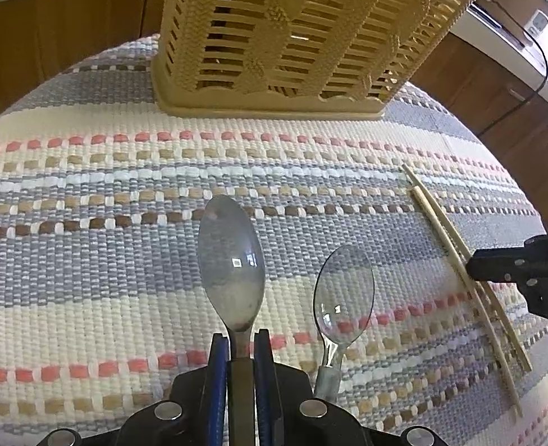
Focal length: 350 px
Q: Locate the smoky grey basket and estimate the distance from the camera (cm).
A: There isn't a smoky grey basket in this view.
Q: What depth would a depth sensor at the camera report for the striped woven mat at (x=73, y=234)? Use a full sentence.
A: The distance from the camera to the striped woven mat at (x=73, y=234) is 14.5cm.
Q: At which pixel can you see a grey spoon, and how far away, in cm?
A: (x=233, y=262), 12.1cm
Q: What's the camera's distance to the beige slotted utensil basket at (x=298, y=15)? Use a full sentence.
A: Along the camera's viewing axis, the beige slotted utensil basket at (x=298, y=15) is 16.1cm out.
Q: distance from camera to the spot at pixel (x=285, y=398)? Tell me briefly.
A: The spot at pixel (x=285, y=398) sits 8.5cm from the camera.
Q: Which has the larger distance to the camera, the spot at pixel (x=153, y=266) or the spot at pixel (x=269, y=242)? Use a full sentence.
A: Between the spot at pixel (x=153, y=266) and the spot at pixel (x=269, y=242), the greater distance from the camera belongs to the spot at pixel (x=269, y=242).
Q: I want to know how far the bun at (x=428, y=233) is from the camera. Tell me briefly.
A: I can't see the bun here.
